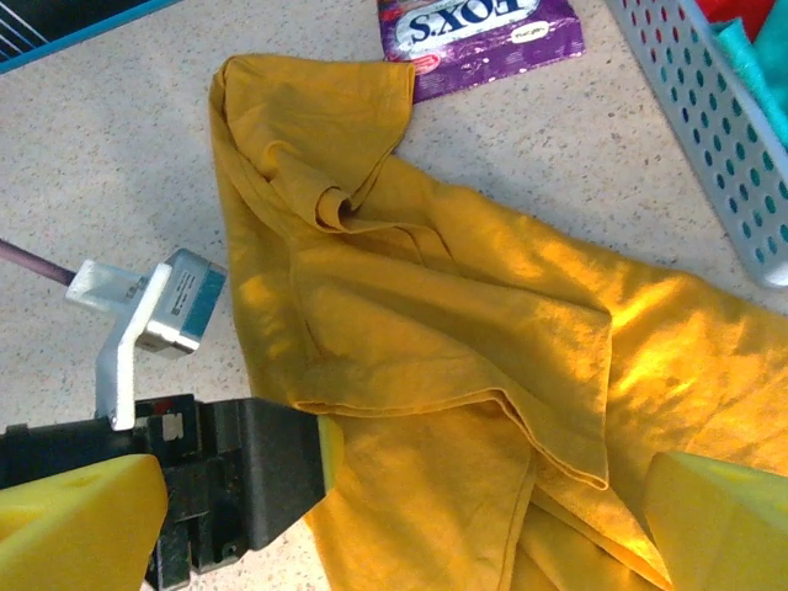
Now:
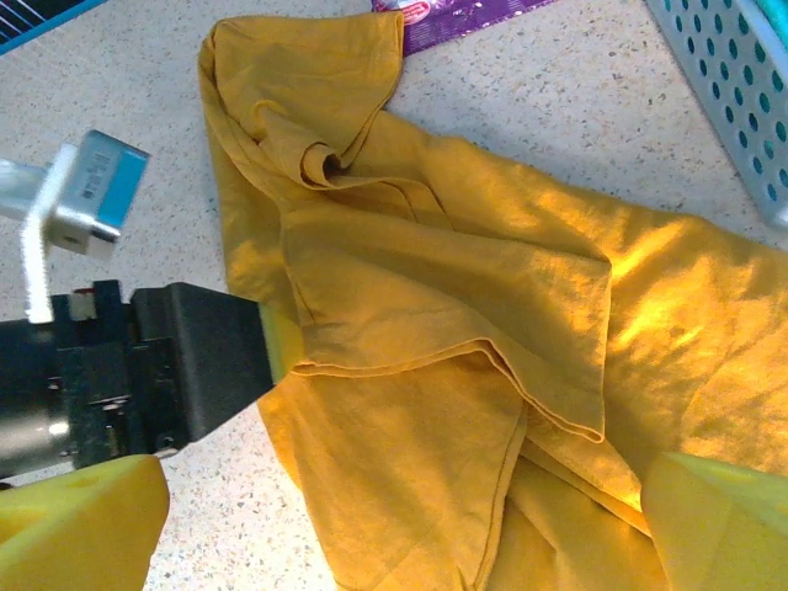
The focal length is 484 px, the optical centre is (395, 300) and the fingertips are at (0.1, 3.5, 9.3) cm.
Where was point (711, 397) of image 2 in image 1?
[704, 445]
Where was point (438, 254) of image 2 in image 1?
[448, 300]
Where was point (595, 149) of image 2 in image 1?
[595, 204]
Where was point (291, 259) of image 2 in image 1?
[301, 298]
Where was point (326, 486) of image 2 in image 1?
[337, 525]
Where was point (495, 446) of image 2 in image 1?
[506, 492]
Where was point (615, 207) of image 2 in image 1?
[614, 261]
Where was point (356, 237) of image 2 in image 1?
[367, 279]
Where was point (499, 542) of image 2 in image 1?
[510, 587]
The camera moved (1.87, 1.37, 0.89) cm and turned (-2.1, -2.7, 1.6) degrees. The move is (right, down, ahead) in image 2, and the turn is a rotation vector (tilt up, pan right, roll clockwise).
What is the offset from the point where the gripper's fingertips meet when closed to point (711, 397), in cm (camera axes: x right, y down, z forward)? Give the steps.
In image 1: (704, 445)
Lens distortion: small
Corrected for the turn = (704, 445) rotated by (2.1, 2.7, -1.6) degrees = (738, 421)
Disparity in x = 738 - 711 = 27 px
Pixels from centre = 738 - 395 = 343 px
Depth = (focal length * move right - pixels from centre * move ahead) / disparity = (484 * 1.87 - 343 * 0.89) / 27 = (905.08 - 305.27) / 27 = 599.81 / 27 = 22.2 cm
Right of the camera ≈ 14.7 cm
Down from the camera ≈ 4.5 cm
Offset = (right, down, depth) - fingertips = (14.7, 4.5, 22.2) - (0.1, 3.5, 9.3) = (14.6, 1.0, 12.9) cm
Between the fingers? no
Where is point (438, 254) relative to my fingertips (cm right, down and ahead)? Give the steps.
In image 1: (448, 300)
Lens distortion: small
Corrected for the turn = (448, 300) rotated by (2.1, 2.7, -1.6) degrees = (471, 280)
Disparity in x = 471 - 438 = 33 px
Pixels from centre = 471 - 395 = 76 px
Depth = (focal length * move right - pixels from centre * move ahead) / disparity = (484 * 1.87 - 76 * 0.89) / 33 = (905.08 - 67.64) / 33 = 837.44 / 33 = 25.4 cm
Right of the camera = (x - centre x) * depth / focal length = (438 - 395) * 25.4 / 484 = 2.3 cm
Down from the camera = (y - centre y) * depth / focal length = (254 - 300) * 25.4 / 484 = -2.4 cm
Offset = (right, down, depth) - fingertips = (2.3, -2.4, 25.4) - (0.1, 3.5, 9.3) = (2.2, -5.9, 16.1) cm
Between the fingers? no
